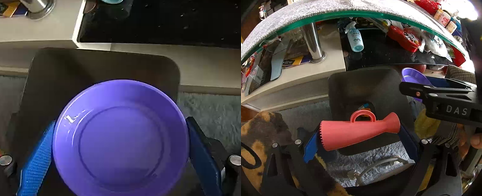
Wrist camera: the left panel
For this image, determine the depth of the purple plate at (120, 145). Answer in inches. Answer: Approx. 4.6 inches
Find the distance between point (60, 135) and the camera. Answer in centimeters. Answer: Approx. 11.0 centimeters
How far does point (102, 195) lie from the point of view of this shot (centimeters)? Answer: Approx. 10.2 centimeters
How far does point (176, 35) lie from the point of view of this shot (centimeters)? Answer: Approx. 22.7 centimeters
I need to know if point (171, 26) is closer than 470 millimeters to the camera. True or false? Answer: True
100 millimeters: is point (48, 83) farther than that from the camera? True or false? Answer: True
